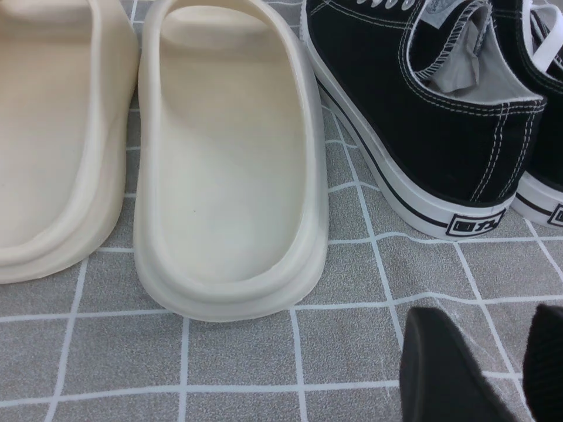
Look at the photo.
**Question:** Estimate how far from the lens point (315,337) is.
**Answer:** About 22.5 centimeters.

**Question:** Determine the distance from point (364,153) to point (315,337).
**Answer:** About 12.7 centimeters.

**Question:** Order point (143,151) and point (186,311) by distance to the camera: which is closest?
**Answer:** Point (186,311).

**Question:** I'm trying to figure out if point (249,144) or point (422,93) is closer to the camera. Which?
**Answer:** Point (422,93).

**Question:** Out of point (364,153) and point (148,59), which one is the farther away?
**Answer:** Point (364,153).

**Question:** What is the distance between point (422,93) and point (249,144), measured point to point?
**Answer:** About 9.5 centimeters.

